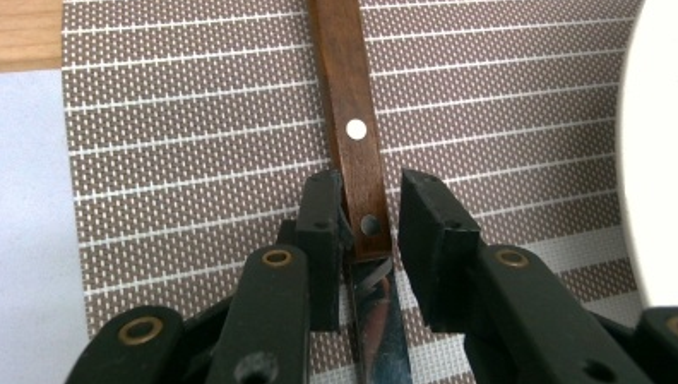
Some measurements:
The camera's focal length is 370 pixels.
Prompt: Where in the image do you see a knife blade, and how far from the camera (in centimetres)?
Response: 380,331, 9.3cm

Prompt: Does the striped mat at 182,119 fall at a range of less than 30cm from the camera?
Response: Yes.

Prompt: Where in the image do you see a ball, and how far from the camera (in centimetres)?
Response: I can't find the ball in this picture.

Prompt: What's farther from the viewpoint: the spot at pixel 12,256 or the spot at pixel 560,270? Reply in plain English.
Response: Probably the spot at pixel 560,270.

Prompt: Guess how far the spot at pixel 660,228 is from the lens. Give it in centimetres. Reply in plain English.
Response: Close to 9.4cm.

